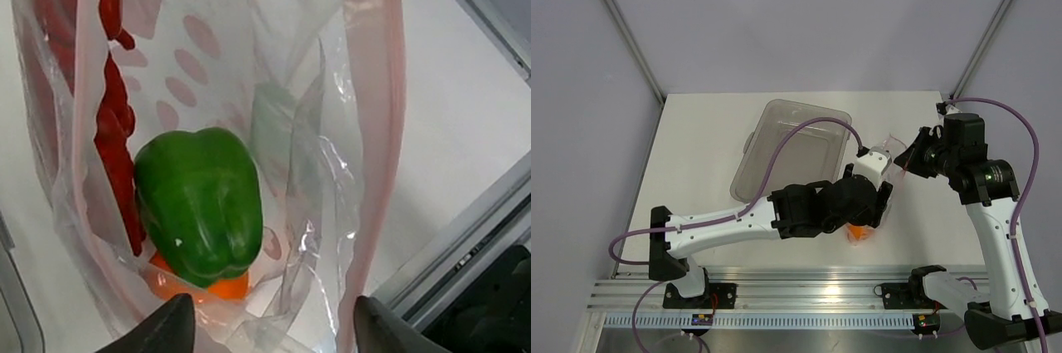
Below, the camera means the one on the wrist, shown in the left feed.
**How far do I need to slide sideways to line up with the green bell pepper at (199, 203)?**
4.7 centimeters left.

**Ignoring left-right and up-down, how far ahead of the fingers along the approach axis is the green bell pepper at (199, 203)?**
12.5 centimeters.

